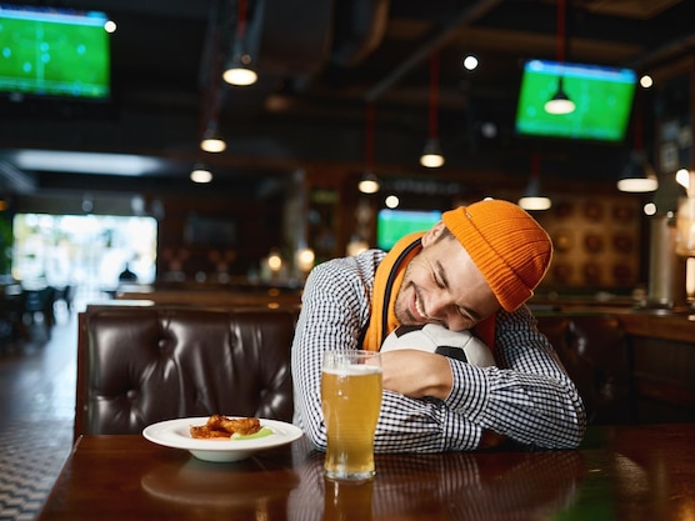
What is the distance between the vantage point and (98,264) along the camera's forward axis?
20777 millimetres

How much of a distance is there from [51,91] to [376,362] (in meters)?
6.08

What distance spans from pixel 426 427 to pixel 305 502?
16.2 inches

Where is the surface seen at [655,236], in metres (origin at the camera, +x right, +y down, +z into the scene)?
(1.28, -0.10, 3.08)

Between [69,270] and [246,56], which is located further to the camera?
[69,270]

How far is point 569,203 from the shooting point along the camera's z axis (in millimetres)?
11783

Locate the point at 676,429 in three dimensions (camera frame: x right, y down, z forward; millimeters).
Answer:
(720, 369, 1625)

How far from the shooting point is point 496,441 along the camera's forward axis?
1.49 metres

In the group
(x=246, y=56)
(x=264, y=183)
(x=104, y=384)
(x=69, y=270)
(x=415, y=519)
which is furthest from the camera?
(x=69, y=270)

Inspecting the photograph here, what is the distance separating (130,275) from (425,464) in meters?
9.67

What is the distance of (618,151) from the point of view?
11735 mm

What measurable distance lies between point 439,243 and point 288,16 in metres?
4.30

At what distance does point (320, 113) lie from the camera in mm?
10173

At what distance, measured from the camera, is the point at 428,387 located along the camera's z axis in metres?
1.40

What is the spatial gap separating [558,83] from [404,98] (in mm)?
3740

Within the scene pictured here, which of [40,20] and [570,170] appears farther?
[570,170]

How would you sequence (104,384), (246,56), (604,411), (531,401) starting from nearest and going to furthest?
1. (531,401)
2. (104,384)
3. (604,411)
4. (246,56)

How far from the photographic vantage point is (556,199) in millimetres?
11737

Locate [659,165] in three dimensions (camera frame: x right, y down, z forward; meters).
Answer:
(3.02, -0.92, 7.19)

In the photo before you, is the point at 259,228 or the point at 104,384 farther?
the point at 259,228

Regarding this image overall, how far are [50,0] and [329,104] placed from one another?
3939mm

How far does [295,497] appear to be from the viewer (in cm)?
106

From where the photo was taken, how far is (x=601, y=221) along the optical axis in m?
11.9
